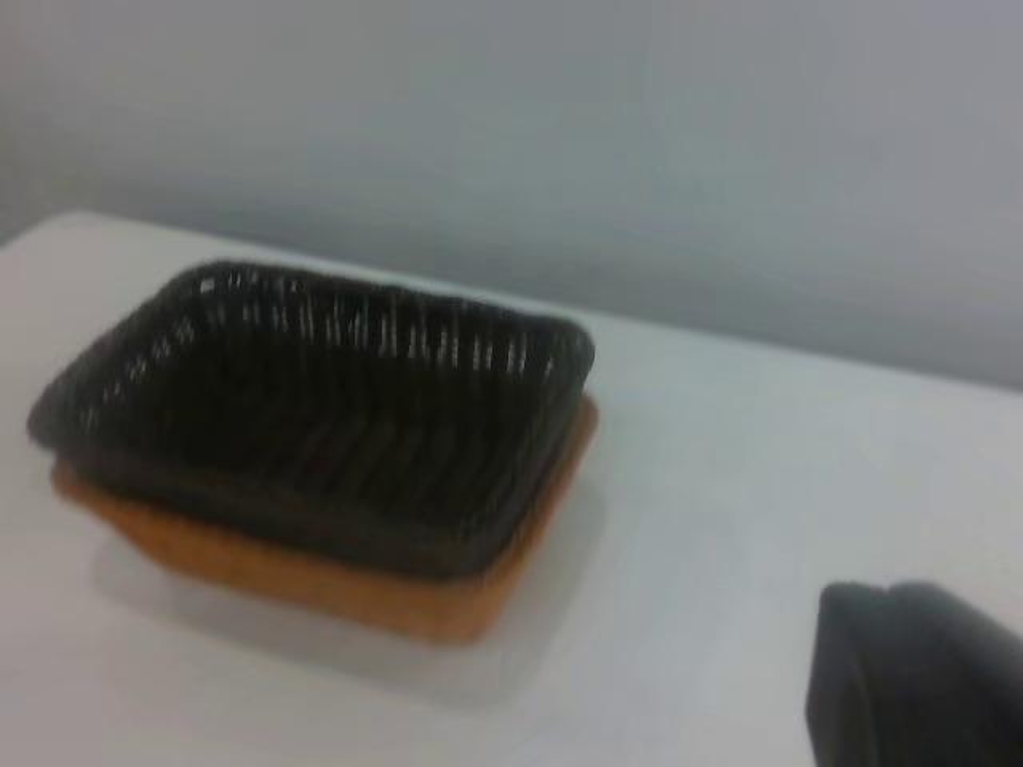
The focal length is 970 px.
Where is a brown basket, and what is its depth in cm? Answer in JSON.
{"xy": [438, 611], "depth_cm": 50.4}
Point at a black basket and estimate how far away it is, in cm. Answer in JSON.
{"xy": [328, 416], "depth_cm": 70.1}
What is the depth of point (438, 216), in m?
0.938
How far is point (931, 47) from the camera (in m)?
0.702
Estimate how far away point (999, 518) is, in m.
0.644
